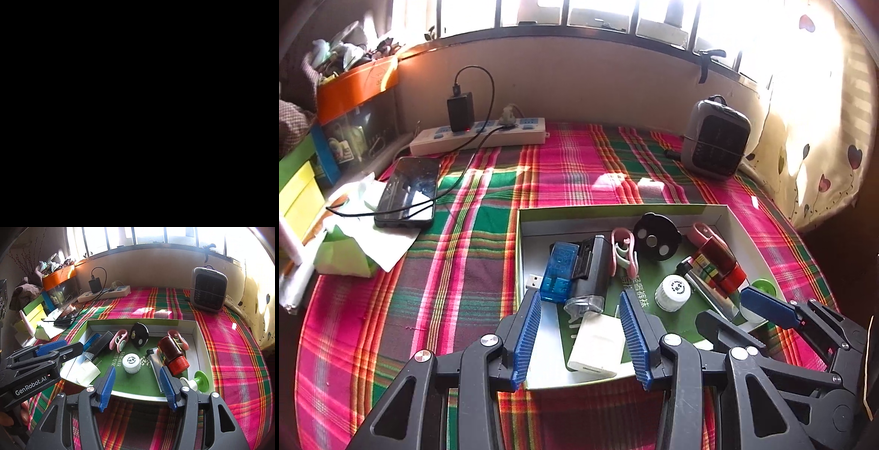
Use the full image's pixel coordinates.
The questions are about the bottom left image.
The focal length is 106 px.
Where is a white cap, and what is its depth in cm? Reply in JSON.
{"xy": [131, 362], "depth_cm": 15.3}
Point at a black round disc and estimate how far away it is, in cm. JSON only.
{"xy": [139, 335], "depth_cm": 18.8}
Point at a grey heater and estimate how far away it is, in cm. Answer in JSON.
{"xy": [208, 289], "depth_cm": 21.9}
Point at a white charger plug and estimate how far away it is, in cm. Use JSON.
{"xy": [86, 372], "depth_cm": 14.5}
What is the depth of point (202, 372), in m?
0.114
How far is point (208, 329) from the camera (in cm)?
21.1
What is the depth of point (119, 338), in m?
0.206
